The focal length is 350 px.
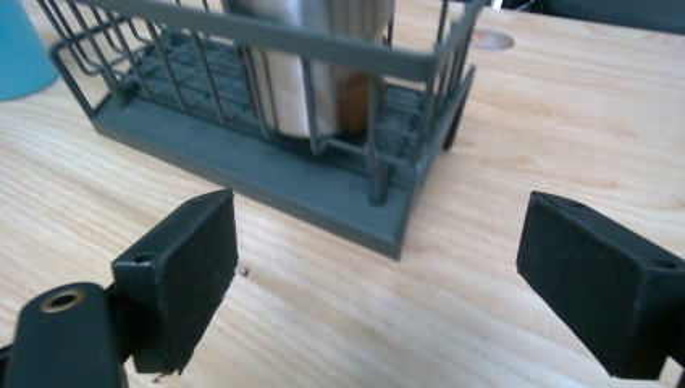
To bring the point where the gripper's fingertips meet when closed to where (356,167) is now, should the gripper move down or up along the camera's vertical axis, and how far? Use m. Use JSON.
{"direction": "up", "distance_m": 0.021}

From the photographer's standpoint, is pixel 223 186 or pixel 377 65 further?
pixel 223 186

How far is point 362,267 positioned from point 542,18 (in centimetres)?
36.1

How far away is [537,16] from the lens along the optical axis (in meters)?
0.37

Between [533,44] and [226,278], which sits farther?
[533,44]

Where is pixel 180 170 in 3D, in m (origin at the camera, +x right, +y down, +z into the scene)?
(-0.102, -0.015, 0.220)

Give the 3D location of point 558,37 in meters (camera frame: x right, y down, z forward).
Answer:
(0.209, -0.151, 0.337)

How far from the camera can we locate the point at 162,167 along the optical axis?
22.3 centimetres

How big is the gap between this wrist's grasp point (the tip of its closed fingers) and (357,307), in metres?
0.06

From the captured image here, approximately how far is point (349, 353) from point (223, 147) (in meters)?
0.13

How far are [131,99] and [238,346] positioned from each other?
0.19 m

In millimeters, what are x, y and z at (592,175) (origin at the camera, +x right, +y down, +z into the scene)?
(150, -11, 210)

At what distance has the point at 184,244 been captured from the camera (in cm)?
6.6

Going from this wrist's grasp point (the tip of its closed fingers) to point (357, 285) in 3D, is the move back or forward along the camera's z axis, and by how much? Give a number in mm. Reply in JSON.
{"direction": "forward", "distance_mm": 53}

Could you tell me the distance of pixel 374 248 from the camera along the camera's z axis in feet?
0.57

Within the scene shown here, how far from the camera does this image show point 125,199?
20.5 cm

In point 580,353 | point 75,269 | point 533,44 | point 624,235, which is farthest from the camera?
point 533,44

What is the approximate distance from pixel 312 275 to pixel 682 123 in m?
0.28

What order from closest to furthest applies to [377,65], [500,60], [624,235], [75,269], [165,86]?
[624,235] < [377,65] < [75,269] < [165,86] < [500,60]

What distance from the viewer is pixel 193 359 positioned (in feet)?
0.47

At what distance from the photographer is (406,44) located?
333mm

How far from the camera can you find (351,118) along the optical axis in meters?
0.16

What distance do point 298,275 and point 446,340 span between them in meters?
0.07

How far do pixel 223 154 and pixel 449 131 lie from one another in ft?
0.44

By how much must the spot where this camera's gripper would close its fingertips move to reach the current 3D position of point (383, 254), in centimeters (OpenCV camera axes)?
(1.2, 2.4, 6.2)

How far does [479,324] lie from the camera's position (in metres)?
0.15

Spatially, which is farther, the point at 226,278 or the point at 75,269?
the point at 75,269
